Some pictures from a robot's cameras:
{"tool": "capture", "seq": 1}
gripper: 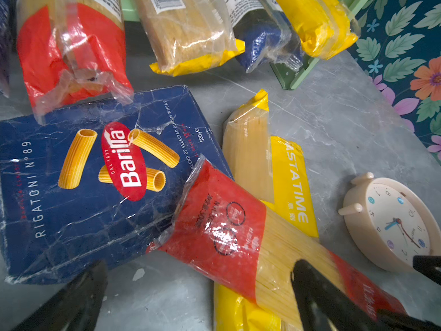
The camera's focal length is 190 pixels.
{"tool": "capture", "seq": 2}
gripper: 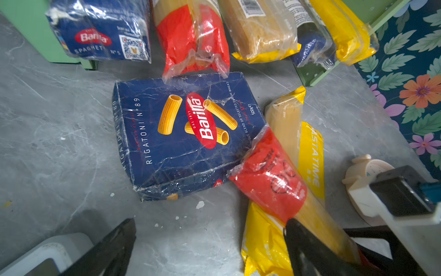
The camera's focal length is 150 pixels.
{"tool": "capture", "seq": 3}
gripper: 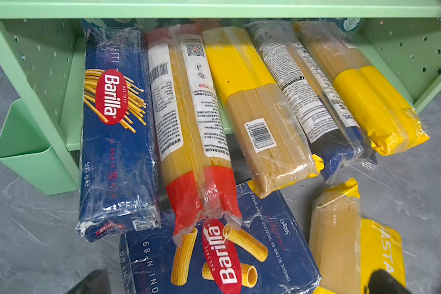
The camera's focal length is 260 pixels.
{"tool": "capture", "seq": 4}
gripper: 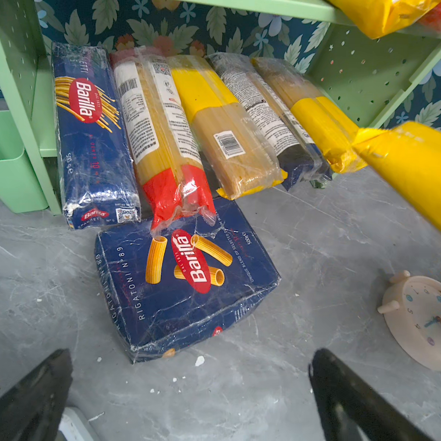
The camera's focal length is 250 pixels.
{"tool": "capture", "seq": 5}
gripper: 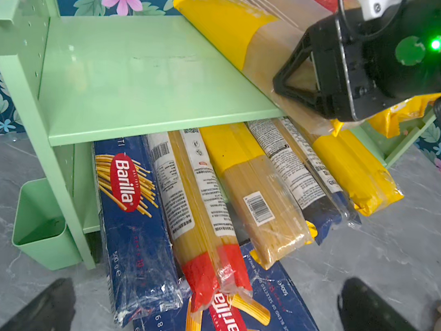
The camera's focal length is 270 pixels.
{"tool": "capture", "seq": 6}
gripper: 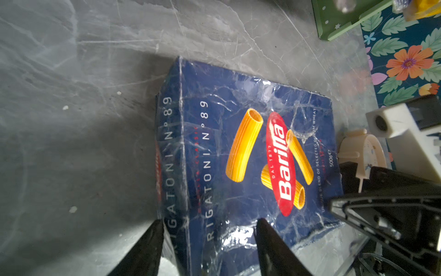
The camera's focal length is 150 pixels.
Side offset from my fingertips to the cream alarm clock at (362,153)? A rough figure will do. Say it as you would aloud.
Two hundred eighty-five millimetres to the right.
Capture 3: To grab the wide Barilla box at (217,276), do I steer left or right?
Left.
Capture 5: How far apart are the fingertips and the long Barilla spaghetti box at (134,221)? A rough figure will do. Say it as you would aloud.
Two hundred nineteen millimetres.
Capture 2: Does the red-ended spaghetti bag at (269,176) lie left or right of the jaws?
Right.
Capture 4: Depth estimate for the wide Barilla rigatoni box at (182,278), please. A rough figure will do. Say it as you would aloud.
Two hundred ninety-two millimetres.
